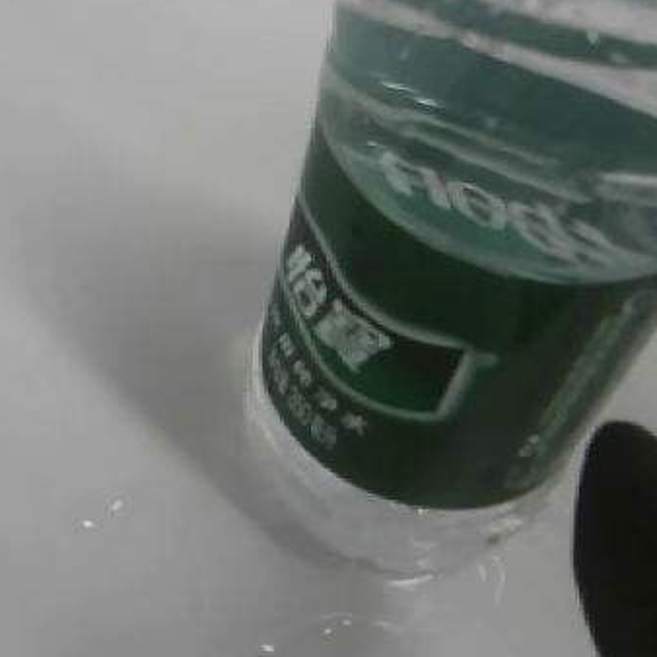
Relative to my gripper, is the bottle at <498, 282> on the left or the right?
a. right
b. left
a. right
